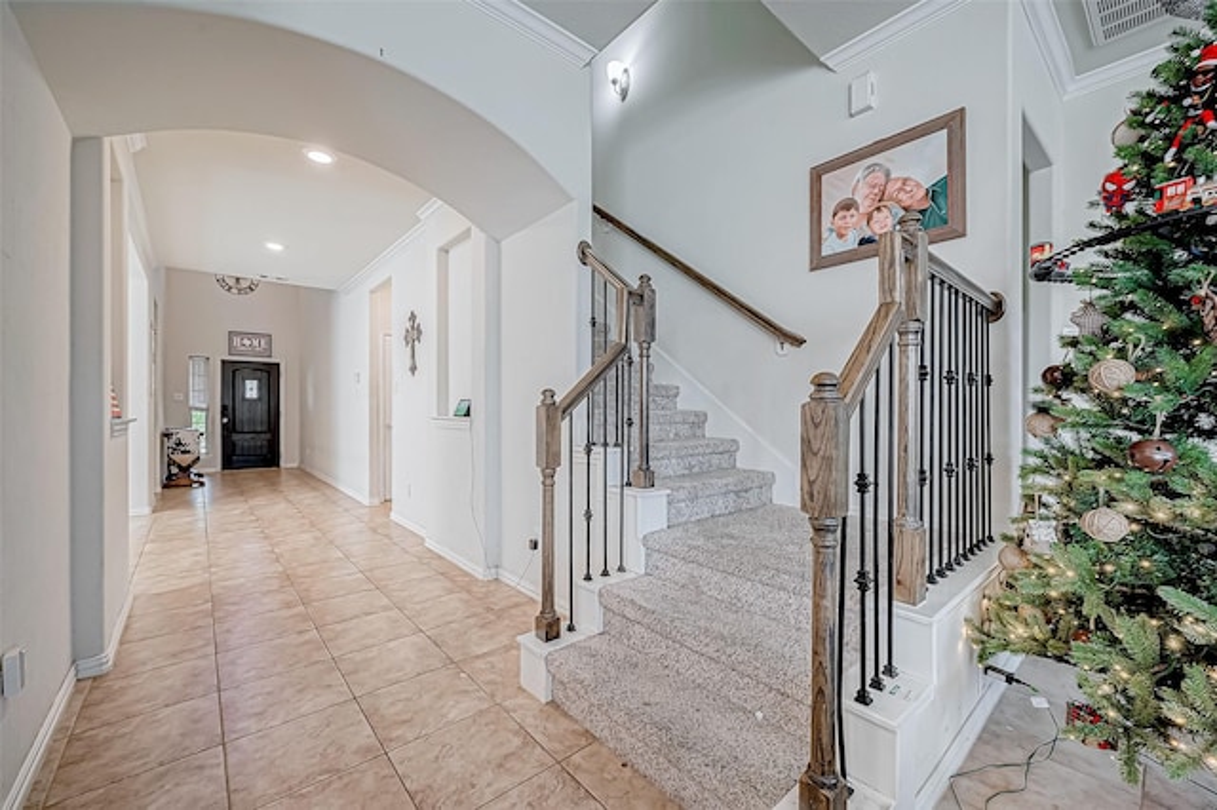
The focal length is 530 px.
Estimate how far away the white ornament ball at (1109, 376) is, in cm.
146.1
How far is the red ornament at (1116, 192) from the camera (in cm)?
164.9
